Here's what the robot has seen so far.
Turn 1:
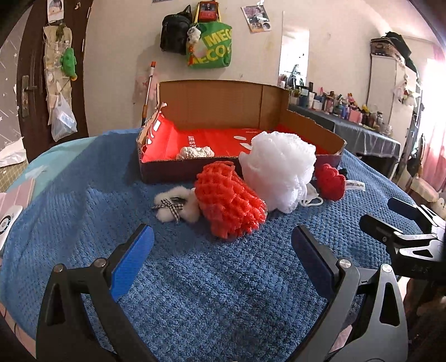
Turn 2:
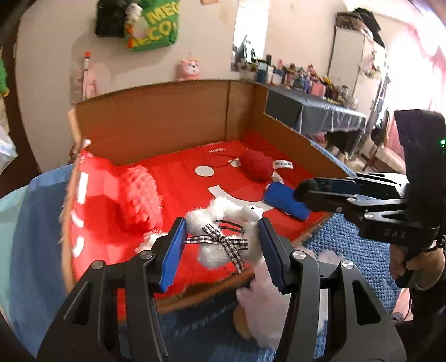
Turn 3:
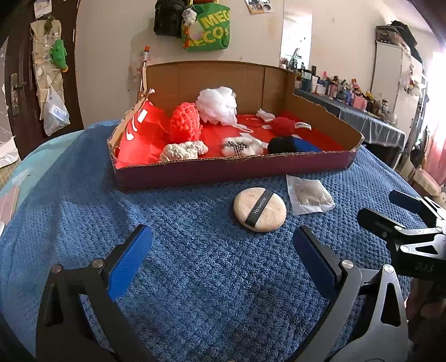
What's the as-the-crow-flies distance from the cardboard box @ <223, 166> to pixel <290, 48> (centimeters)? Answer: Roughly 148.1cm
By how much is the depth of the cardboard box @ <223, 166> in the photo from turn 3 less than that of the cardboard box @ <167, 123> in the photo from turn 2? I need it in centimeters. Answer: 10.4cm
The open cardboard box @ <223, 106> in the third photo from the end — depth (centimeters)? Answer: Roughly 43.4cm
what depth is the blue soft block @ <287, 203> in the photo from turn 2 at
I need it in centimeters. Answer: Roughly 23.6cm
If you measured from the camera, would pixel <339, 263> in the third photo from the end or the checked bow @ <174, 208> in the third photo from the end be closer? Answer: Pixel <339, 263> in the third photo from the end
